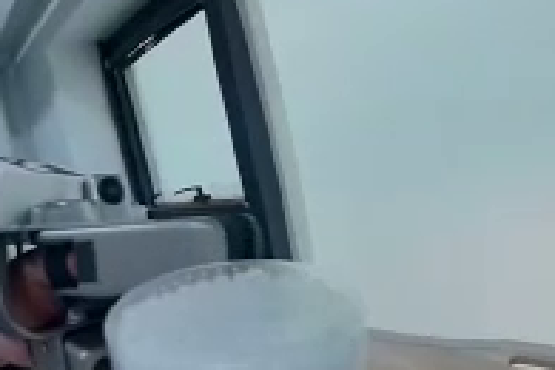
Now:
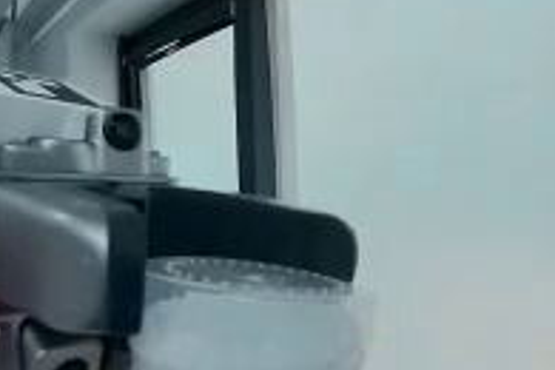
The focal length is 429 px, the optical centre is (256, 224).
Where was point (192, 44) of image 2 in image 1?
[167, 36]
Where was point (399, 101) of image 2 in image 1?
[379, 55]
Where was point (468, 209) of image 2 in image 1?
[464, 152]
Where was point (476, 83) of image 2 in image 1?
[451, 25]
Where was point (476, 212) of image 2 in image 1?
[473, 154]
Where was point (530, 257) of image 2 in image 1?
[534, 191]
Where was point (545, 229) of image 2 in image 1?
[544, 160]
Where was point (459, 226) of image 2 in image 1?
[458, 170]
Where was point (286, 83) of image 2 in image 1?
[265, 58]
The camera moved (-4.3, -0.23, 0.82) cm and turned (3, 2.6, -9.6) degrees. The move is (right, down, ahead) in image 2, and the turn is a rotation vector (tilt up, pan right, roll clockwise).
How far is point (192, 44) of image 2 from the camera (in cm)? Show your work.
In image 1: (167, 36)
Lens distortion: too large to triangulate
Depth ≈ 162.5 cm
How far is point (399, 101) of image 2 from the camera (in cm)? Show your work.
In image 1: (379, 55)
Lens distortion: too large to triangulate
Depth ≈ 105.8 cm
